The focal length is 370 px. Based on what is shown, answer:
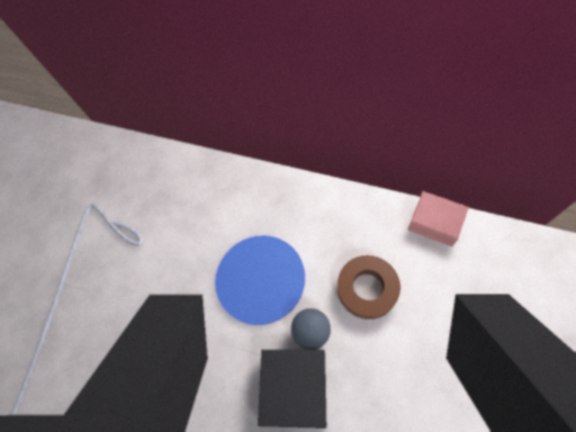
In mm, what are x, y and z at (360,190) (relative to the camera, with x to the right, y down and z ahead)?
(88, -31, 449)

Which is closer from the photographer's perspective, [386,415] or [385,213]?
[386,415]

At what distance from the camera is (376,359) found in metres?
0.37

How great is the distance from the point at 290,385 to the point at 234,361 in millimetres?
73

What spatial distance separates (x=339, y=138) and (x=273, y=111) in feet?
0.52

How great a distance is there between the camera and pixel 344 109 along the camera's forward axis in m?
0.74

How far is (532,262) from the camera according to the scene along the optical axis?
390 mm

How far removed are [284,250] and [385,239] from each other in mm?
116

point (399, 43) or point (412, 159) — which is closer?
point (399, 43)

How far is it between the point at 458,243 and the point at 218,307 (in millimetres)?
273

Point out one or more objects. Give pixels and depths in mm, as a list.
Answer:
- coaster [260, 280]: 410 mm
- box [293, 388]: 335 mm
- block [438, 218]: 397 mm
- ball [311, 329]: 347 mm

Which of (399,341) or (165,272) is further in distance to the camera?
(165,272)

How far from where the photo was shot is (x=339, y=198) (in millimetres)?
448

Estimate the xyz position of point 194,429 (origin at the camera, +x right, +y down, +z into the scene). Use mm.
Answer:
(-91, 206, 358)

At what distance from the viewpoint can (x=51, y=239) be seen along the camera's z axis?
468mm

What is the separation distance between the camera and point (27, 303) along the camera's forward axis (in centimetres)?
43.4

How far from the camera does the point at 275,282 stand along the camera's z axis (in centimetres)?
40.7

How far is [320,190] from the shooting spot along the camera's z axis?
1.494 ft
